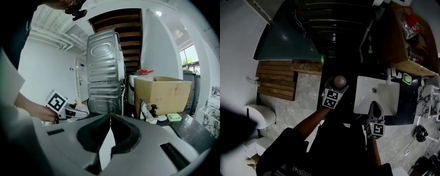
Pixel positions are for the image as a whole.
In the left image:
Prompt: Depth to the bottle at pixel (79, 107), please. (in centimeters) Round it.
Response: Maybe 24 centimeters.

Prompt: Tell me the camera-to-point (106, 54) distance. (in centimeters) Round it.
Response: 62 centimeters from the camera.

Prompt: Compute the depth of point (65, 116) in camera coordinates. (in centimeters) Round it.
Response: Depth: 16 centimeters.

